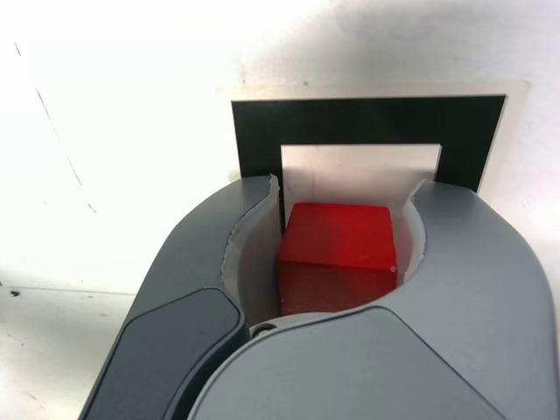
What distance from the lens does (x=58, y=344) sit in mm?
239

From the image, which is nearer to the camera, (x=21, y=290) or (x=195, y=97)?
(x=195, y=97)

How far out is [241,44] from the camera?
117 millimetres

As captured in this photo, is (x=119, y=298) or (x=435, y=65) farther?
(x=119, y=298)

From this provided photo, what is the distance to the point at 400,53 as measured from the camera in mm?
113

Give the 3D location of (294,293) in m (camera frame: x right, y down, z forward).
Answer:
(0.006, 0.029, 0.120)

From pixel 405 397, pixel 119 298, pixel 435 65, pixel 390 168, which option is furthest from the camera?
pixel 119 298

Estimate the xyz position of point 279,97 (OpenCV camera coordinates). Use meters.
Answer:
(0.001, -0.042, 0.126)

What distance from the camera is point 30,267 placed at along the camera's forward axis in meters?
0.20

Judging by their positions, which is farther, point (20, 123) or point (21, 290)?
point (21, 290)

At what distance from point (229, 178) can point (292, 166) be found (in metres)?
0.03

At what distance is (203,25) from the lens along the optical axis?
115 millimetres

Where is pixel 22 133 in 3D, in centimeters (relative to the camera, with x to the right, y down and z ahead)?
(-11.1, -3.4, 14.7)

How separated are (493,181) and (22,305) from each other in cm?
27.4

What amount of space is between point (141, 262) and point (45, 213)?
5.3cm

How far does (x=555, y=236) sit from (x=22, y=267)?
0.897ft

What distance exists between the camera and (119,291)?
19.9cm

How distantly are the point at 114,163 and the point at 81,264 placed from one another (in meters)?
0.07

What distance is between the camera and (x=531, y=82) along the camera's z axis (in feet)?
0.37

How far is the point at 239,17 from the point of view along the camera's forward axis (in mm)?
113

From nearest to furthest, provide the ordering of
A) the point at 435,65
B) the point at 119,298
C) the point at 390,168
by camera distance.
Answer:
the point at 435,65 < the point at 390,168 < the point at 119,298

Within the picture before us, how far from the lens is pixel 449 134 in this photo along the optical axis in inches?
4.95
